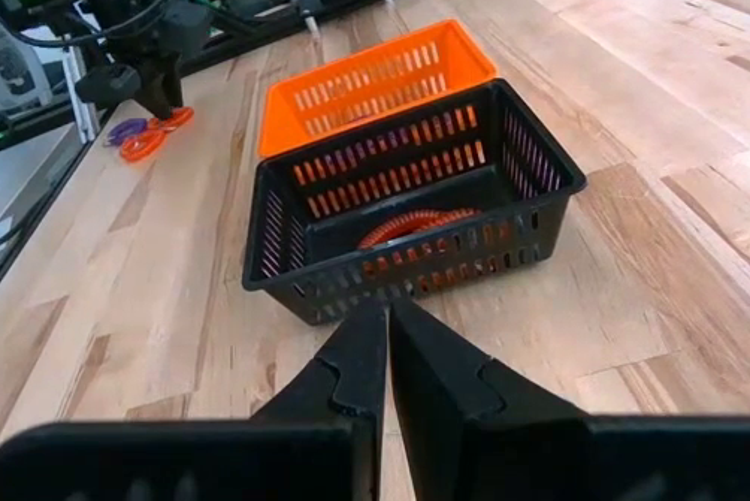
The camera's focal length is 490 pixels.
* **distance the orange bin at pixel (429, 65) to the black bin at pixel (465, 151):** 11 centimetres
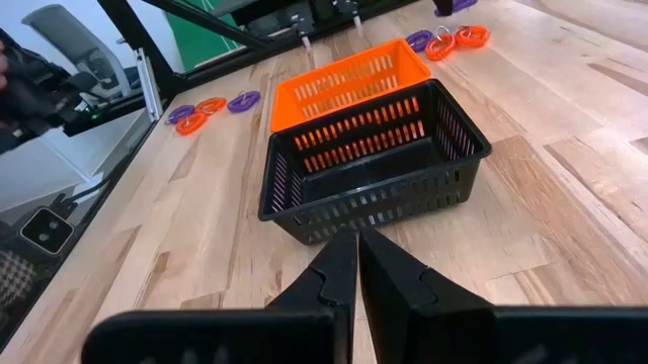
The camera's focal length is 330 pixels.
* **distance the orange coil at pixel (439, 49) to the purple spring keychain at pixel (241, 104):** 30 centimetres
